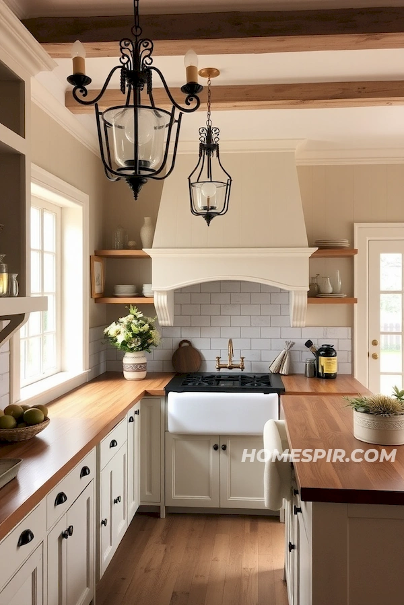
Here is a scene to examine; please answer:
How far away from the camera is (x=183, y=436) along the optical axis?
381 centimetres

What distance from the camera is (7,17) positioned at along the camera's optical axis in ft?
6.29

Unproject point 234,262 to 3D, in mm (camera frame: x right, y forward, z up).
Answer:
(256, 4129, 315)

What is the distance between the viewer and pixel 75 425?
8.82 ft

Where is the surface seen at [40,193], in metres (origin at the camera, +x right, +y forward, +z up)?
(-1.04, 3.37, 0.70)

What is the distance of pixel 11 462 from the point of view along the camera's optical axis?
2.01m

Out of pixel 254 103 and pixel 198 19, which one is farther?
pixel 254 103

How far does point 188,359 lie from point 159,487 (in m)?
1.12

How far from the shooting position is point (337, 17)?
2.34 metres

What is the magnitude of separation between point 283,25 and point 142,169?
1.42m

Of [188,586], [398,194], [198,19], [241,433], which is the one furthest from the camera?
[398,194]

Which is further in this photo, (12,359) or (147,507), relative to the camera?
(147,507)

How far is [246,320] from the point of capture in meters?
4.54

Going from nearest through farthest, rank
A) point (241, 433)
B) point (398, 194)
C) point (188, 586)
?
point (188, 586) → point (241, 433) → point (398, 194)

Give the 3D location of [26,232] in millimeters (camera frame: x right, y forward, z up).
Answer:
(-743, 2227, 298)

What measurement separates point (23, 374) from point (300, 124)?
2636 mm

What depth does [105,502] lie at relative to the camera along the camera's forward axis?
2.82 meters

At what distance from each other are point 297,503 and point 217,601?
105cm

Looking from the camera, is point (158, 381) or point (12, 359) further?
point (158, 381)

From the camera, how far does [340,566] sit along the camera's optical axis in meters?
1.62

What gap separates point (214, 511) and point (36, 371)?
5.48 ft

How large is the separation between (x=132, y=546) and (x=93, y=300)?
1.89m

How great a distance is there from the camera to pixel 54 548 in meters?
2.04
